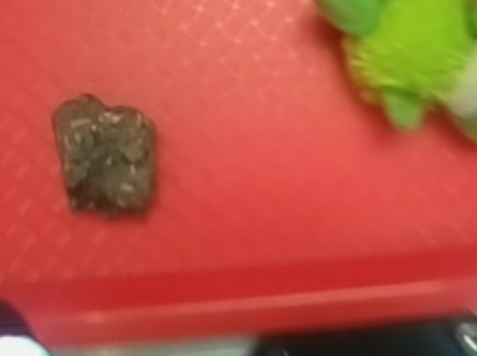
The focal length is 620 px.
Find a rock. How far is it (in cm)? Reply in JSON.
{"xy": [106, 142], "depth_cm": 18.1}
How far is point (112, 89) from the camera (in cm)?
20.2
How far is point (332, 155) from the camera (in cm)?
20.6
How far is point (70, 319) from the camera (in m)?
0.180
